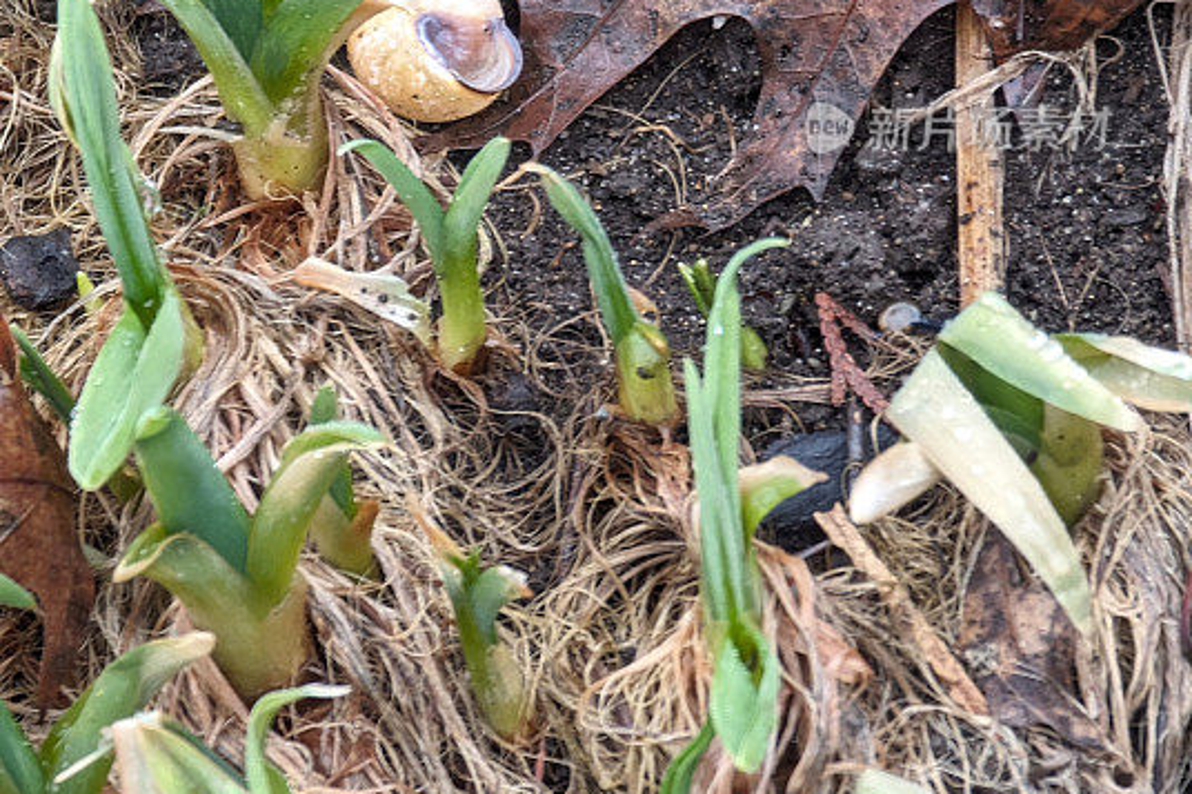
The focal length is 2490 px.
### the depth at the lily sprout at [247, 10]? Measure in meters.
0.330 meters.

### Tell me the distance from the viewpoint to the snail shell. Measure in meters.
0.348 meters.

### How much distance separates the camera from the green shoot at [123, 227]? Measure in meters.
0.298 meters.

### Tell me if the twig at [977, 165] is beyond 0.2 meters from the camera. Return a boolean.
True

### How far does the point at [27, 272] lie from the point of view of this shot? Measure in meters.
0.351 meters.

### Q: distance between the green shoot at [123, 227] and the twig at [977, 165]? Measure in meters.
0.123 meters.

### How far from the camera would you say the point at [259, 127] is? Measure in meters.
0.339 meters.

### Could you work out the distance between the point at [27, 272] and the lily sprout at [247, 10]? Measure in meters.
0.053 meters.

